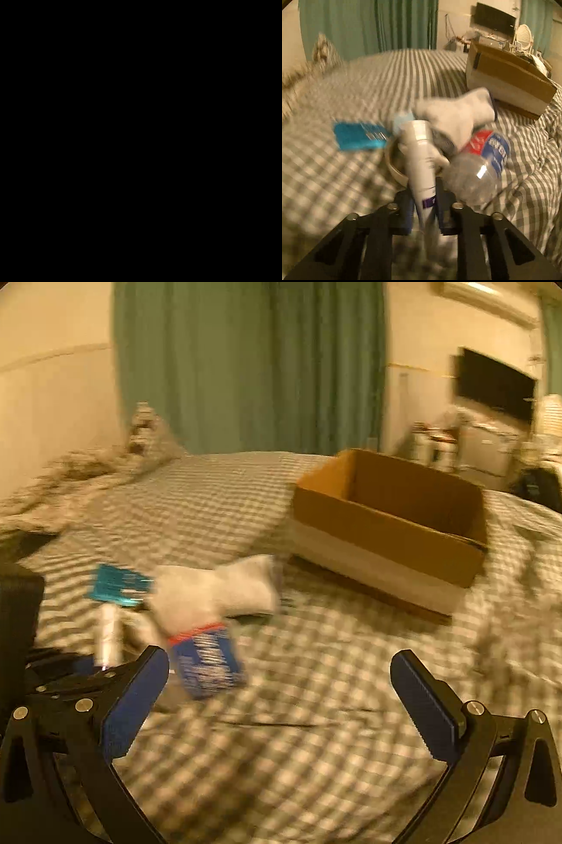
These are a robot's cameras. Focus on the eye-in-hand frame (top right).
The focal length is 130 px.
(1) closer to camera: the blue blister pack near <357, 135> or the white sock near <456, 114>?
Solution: It looks like the white sock is nearer.
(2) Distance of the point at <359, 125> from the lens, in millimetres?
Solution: 198 millimetres.
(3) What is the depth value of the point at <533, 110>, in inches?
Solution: That's 9 inches.
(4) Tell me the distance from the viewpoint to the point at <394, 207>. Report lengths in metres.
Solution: Depth: 0.07 metres.
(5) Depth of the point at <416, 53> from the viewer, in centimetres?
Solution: The camera is 47 centimetres from the point at <416, 53>.
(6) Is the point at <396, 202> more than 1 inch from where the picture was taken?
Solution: yes
